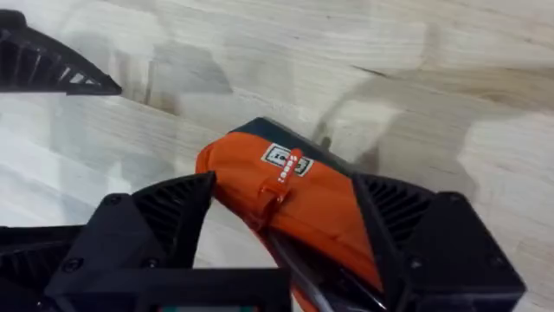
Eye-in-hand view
**Measure how far the surface at (x=522, y=29) and the surface at (x=382, y=20) are from each other. (Unit: metres) Return JSON.**
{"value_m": 0.099}

**Is it the surface at (x=244, y=230) or the surface at (x=98, y=178) that's farther from the camera? Return JSON.**
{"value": "surface at (x=98, y=178)"}

**For the surface at (x=382, y=20) and the surface at (x=219, y=295), which is farther from the camera? Return JSON.**
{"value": "surface at (x=382, y=20)"}

**distance camera the surface at (x=522, y=29)
(Unit: metres) Return JSON.**
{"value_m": 0.230}

**The surface at (x=146, y=105) — depth? (Unit: metres) Return JSON.**
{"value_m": 0.333}

**Could you estimate how far the surface at (x=187, y=85) is from the camera? (Unit: metres) Return JSON.**
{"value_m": 0.317}

